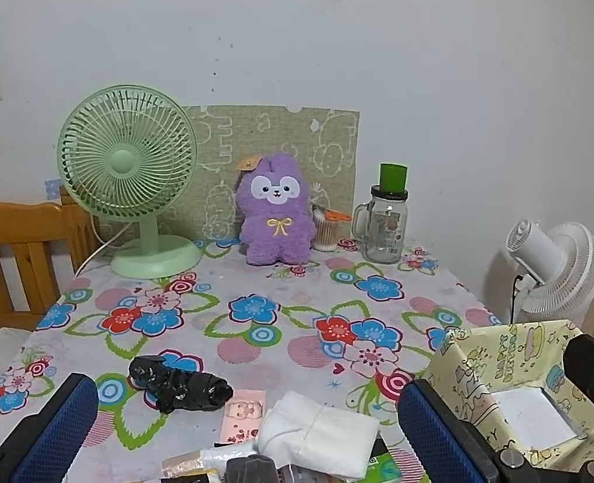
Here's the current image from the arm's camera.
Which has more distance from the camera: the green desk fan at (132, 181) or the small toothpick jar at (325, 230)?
The small toothpick jar
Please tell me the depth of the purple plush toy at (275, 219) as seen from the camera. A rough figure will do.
64 centimeters
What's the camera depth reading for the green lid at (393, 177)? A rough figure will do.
64 centimeters
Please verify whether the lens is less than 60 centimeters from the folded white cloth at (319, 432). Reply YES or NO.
YES
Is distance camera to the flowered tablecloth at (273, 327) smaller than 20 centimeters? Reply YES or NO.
NO
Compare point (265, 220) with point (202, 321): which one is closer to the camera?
Point (202, 321)
